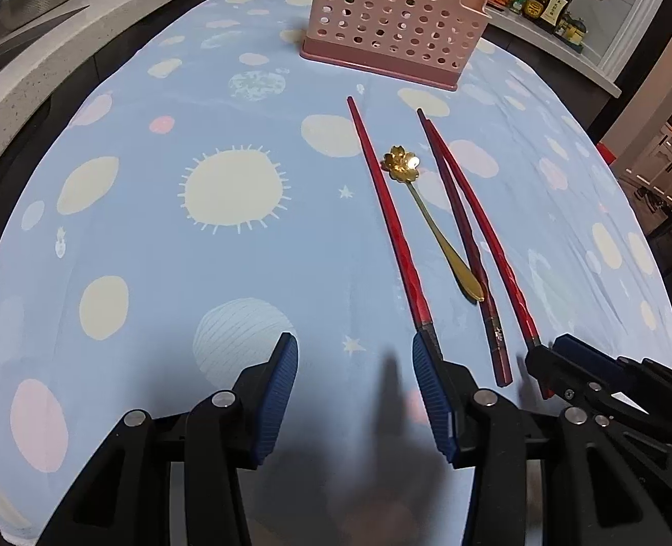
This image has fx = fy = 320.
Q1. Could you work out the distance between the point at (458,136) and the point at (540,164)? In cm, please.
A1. 10.4cm

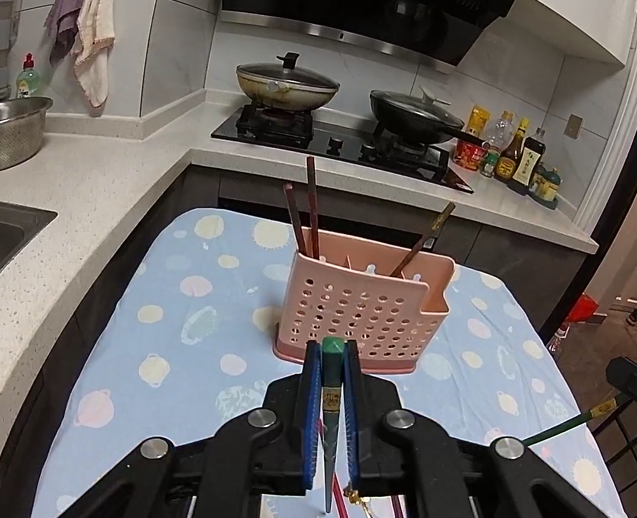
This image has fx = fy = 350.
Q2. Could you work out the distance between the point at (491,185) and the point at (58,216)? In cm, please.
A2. 127.5cm

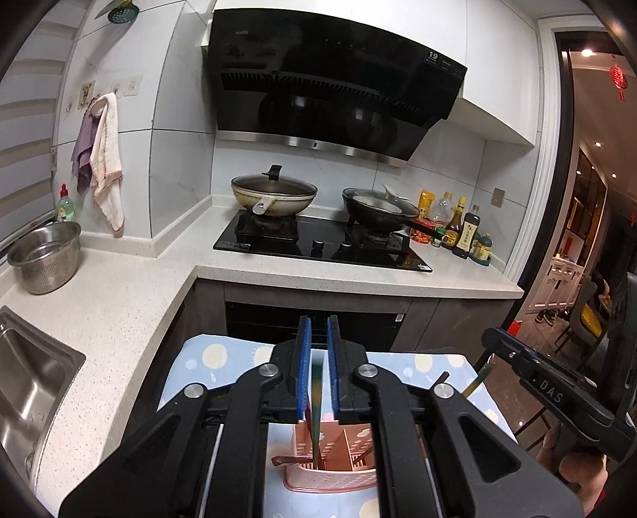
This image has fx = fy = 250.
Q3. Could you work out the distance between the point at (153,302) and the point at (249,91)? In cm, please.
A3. 81.4cm

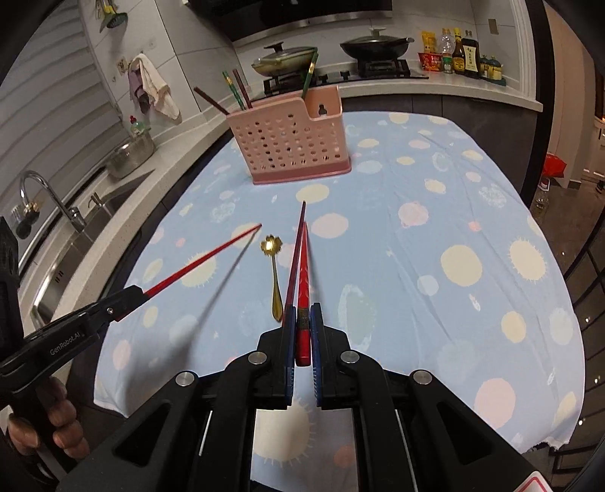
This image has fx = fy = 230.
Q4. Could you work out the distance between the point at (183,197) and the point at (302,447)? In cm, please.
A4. 51.3cm

